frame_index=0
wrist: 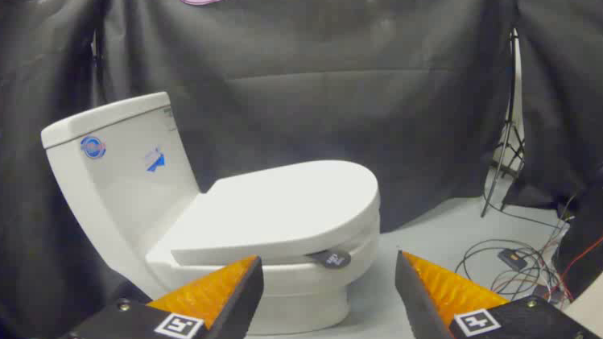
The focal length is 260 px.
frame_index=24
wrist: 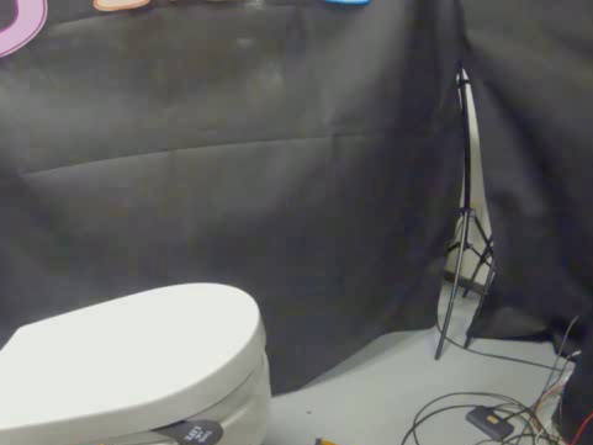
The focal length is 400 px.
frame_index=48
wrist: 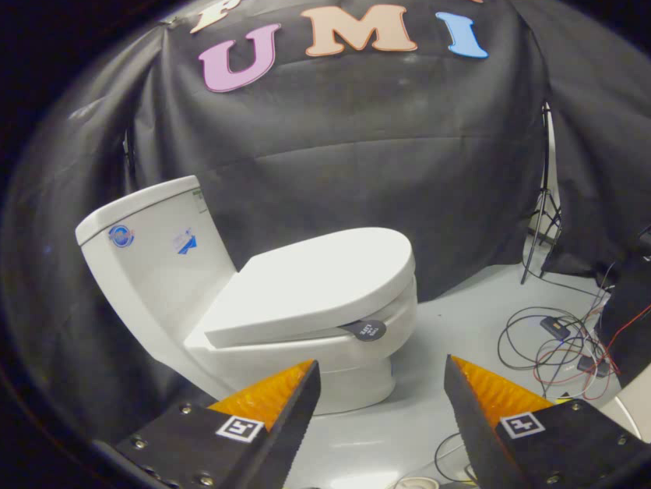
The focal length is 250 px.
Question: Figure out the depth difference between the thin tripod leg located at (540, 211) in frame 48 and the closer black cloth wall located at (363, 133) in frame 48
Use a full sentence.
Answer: The distance from the camera to the thin tripod leg located at (540, 211) in frame 48 exceeds that to the black cloth wall located at (363, 133) in frame 48 by 11.2 cm.

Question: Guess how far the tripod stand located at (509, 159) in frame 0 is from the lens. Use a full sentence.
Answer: Looking through the camera, the tripod stand located at (509, 159) in frame 0 is about 105.4 cm away.

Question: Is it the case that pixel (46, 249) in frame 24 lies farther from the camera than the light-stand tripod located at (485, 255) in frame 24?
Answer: Nope.

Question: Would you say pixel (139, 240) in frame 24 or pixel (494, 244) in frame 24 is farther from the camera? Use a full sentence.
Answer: Of pixel (139, 240) in frame 24 and pixel (494, 244) in frame 24, the more remote from the camera is pixel (494, 244) in frame 24.

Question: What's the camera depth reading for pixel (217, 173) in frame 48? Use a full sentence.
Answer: The camera sees pixel (217, 173) in frame 48 at a depth of 81.3 cm.

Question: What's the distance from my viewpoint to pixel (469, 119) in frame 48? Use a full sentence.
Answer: The distance between the lens and pixel (469, 119) in frame 48 is 63.7 cm.

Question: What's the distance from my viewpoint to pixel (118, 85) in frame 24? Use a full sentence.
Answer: The depth of pixel (118, 85) in frame 24 is 72.6 cm.

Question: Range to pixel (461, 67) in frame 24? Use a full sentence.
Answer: From the lens, pixel (461, 67) in frame 24 is about 97.4 cm away.

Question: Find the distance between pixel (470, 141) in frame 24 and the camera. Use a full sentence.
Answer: Pixel (470, 141) in frame 24 sits 109.0 cm from the camera.

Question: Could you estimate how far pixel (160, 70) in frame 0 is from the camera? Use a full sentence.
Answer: The photo places pixel (160, 70) in frame 0 at a depth of 77.8 cm.

